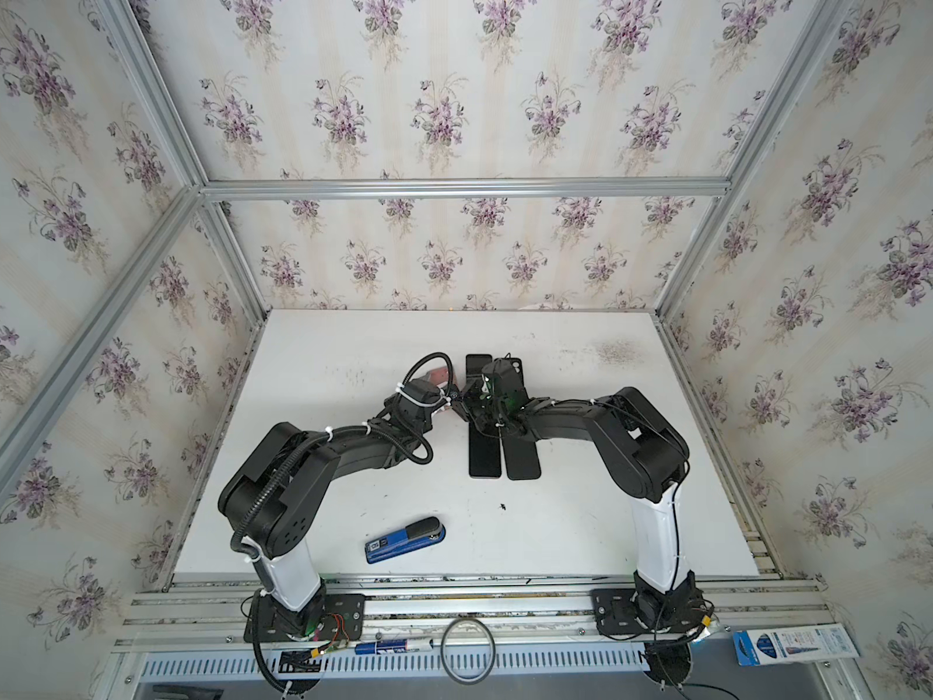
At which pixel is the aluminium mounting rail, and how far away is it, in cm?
(517, 609), 75.8 cm
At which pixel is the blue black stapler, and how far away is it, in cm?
(429, 529), 79.1 cm
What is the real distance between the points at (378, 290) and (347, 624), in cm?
82.2
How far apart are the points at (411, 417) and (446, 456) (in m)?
0.243
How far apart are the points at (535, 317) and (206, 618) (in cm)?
104.5
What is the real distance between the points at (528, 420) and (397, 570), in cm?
37.6
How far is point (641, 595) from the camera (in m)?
0.675
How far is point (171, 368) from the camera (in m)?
0.887
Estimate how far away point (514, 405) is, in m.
0.819
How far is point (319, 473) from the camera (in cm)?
48.3
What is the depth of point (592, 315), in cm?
126.8
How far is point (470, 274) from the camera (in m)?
1.212
